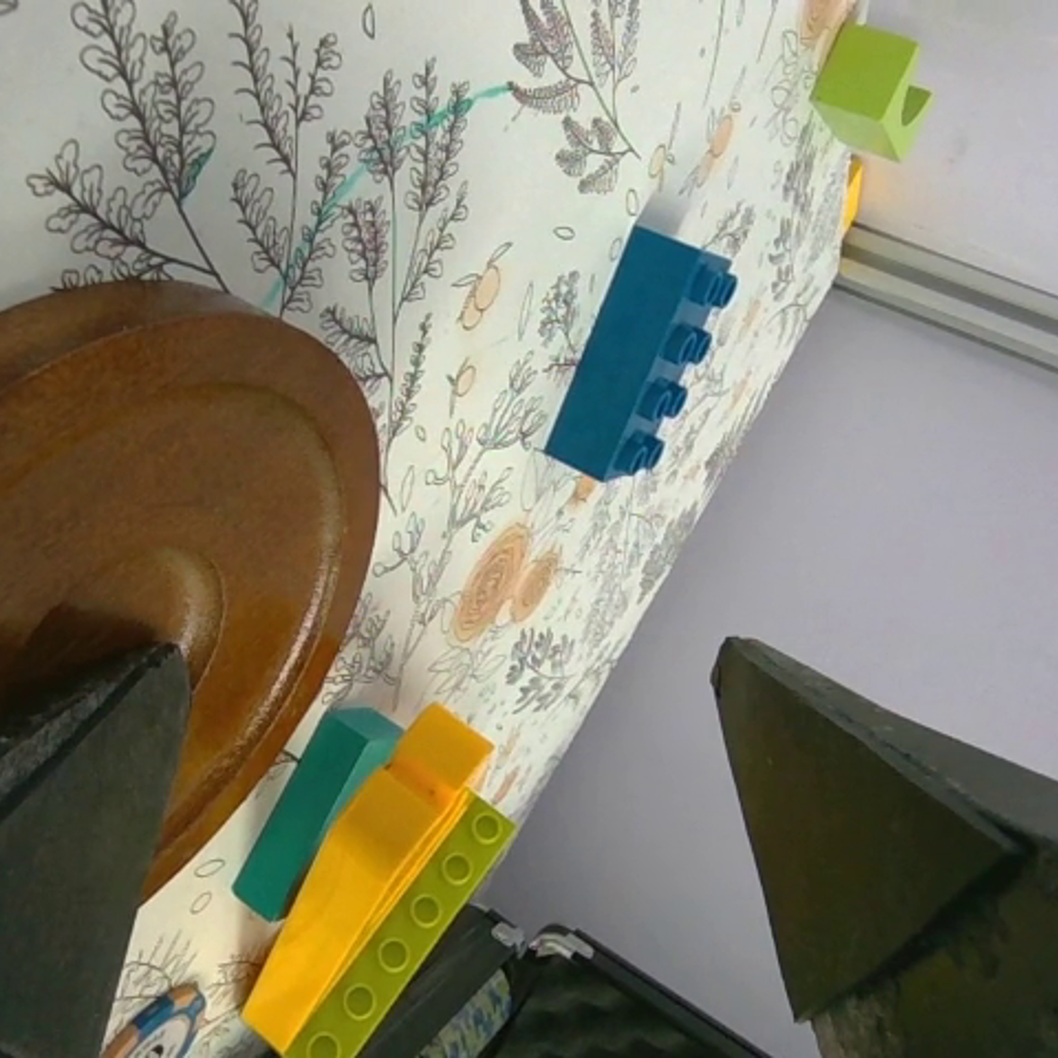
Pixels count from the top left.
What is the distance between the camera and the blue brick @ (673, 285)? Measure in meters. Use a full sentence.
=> The range from the camera to the blue brick @ (673, 285) is 0.236 m.
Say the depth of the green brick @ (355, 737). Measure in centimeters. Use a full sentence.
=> Seen from the camera, the green brick @ (355, 737) lies at a depth of 21.9 cm.
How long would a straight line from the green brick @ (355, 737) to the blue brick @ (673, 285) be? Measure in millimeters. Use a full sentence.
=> The distance separating the green brick @ (355, 737) and the blue brick @ (673, 285) is roughly 134 mm.
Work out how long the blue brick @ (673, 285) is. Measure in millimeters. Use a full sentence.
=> A ruler laid along the blue brick @ (673, 285) would read about 62 mm.
